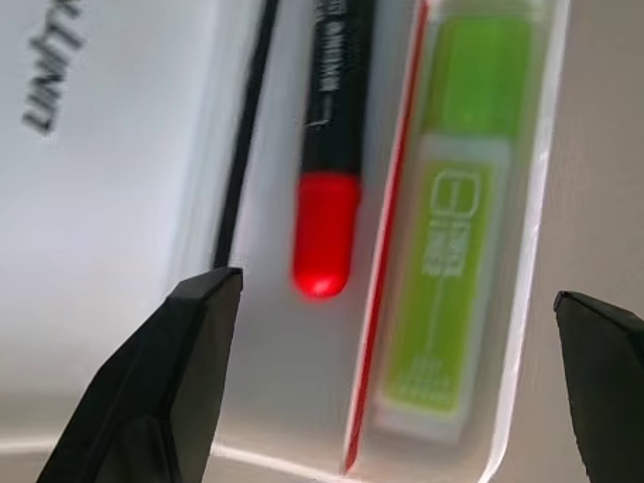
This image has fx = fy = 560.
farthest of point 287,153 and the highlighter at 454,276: point 287,153
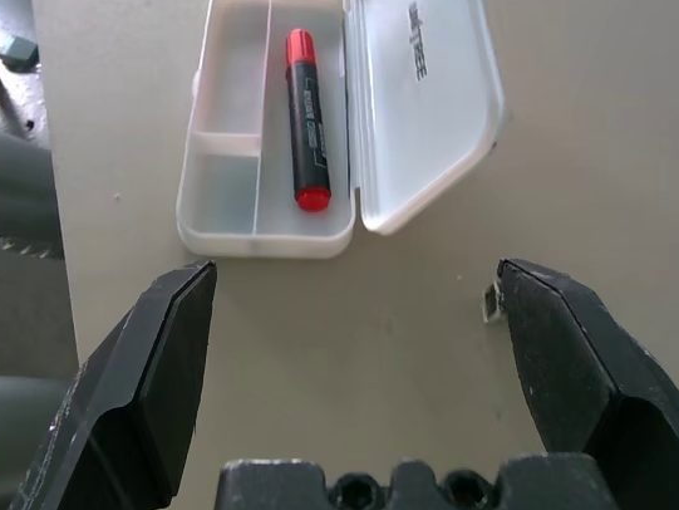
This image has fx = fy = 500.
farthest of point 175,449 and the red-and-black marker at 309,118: the red-and-black marker at 309,118
